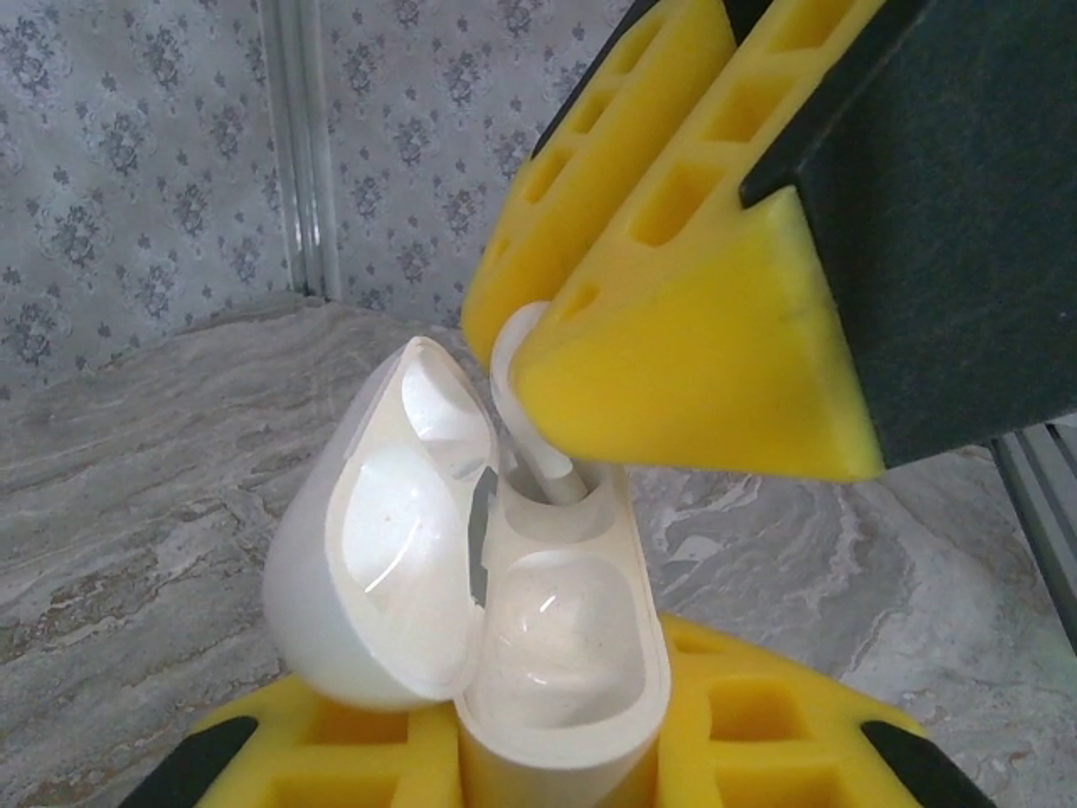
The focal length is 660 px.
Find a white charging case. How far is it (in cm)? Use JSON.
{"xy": [525, 623], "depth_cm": 7.1}
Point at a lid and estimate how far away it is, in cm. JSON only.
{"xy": [372, 590], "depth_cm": 5.7}
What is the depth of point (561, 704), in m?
0.06
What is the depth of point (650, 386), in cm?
7.0
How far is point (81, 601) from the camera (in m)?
0.33
